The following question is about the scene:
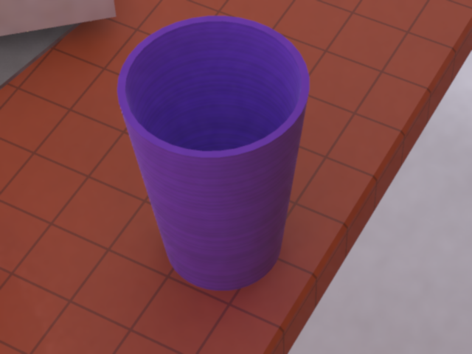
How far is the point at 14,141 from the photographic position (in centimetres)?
60.3

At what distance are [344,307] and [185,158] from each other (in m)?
1.11

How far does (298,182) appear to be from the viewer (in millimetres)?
582

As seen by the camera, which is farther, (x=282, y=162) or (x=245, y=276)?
(x=245, y=276)

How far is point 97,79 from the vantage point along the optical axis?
0.63 meters

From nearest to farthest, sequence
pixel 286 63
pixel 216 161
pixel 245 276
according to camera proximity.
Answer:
pixel 216 161 → pixel 286 63 → pixel 245 276

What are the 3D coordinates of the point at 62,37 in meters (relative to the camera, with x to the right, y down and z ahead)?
(-0.087, -0.070, 0.644)

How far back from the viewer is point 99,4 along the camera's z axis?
624mm

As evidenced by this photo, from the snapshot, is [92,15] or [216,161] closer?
[216,161]

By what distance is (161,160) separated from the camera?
1.549ft

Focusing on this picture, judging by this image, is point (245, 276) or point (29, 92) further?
point (29, 92)

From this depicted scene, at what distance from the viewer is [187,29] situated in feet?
1.66

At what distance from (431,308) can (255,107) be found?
41.63 inches

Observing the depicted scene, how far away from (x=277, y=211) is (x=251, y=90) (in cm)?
5.1

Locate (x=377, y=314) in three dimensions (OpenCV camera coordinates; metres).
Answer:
(0.169, 0.165, 1.543)

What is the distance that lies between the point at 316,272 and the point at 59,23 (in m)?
0.18

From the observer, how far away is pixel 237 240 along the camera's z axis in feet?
1.68

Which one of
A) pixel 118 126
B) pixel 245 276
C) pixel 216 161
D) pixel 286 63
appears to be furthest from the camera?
pixel 118 126

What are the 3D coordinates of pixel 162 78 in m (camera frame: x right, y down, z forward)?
(-0.029, -0.039, 0.513)

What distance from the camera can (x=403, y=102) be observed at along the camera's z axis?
0.61 m

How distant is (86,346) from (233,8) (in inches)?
8.15

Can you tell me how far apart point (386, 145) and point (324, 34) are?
0.08 m

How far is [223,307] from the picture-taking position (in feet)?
1.78
